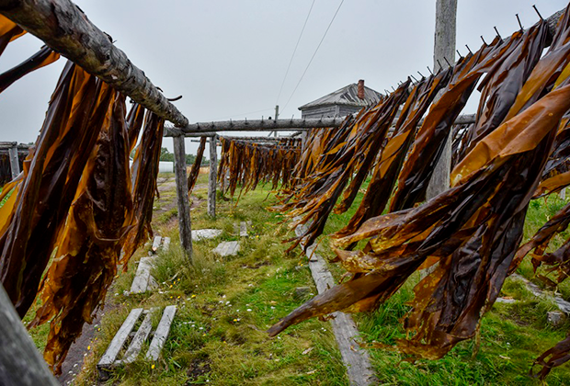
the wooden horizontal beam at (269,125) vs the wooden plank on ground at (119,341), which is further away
The wooden horizontal beam.

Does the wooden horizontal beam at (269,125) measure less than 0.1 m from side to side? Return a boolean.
False

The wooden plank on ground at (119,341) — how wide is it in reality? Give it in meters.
0.105 m.

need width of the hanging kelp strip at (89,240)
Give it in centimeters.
27.5 cm.

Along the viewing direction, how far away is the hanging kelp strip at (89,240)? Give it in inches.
59.2 in.

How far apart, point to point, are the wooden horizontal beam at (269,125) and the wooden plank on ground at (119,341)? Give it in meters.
2.740 m.

